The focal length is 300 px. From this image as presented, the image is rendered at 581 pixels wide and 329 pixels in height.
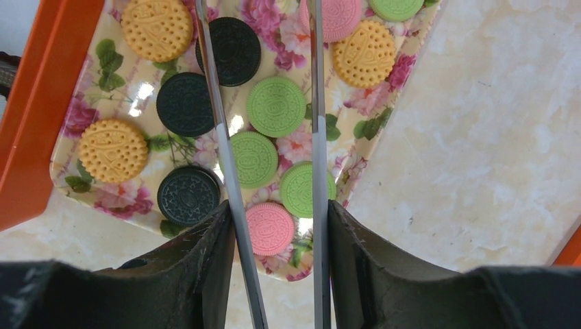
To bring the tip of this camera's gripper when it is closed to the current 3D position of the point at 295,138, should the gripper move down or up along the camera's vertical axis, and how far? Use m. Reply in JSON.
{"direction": "up", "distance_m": 0.042}

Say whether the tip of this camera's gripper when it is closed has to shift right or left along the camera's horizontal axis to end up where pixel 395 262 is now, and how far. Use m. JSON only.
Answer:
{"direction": "right", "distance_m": 0.031}

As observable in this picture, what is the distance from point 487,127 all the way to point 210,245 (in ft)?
0.836

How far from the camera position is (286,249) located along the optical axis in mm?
248

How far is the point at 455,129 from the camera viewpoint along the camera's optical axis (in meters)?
0.247

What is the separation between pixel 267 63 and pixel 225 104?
0.044 m

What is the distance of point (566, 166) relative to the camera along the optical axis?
0.260 meters

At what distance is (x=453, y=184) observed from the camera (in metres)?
0.254

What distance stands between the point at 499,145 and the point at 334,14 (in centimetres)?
17.9

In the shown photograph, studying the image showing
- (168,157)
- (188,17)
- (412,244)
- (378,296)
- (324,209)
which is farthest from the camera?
(412,244)

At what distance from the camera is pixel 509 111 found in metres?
0.248

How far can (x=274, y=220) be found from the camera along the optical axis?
0.774 feet

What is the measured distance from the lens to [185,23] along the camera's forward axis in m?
0.204

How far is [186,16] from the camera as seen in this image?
204 mm

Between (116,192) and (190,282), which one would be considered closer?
(190,282)

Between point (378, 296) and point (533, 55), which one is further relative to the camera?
point (533, 55)

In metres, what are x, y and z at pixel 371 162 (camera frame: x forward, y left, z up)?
(0.246, -0.067, 0.003)

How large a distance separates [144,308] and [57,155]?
218mm

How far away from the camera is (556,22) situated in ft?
0.789

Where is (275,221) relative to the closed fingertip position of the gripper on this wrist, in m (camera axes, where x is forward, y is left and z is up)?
(0.087, 0.008, -0.024)

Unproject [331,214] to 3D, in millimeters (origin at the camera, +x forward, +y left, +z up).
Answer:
(127, -17, -21)

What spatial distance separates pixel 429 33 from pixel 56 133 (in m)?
0.289

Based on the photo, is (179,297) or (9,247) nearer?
(179,297)

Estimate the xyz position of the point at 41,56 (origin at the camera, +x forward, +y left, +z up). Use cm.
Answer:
(17.1, 14.5, 6.4)

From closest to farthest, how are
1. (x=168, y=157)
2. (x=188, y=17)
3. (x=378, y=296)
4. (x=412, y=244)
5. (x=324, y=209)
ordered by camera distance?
(x=378, y=296), (x=324, y=209), (x=188, y=17), (x=168, y=157), (x=412, y=244)

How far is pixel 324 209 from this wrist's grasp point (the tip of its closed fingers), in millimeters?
27
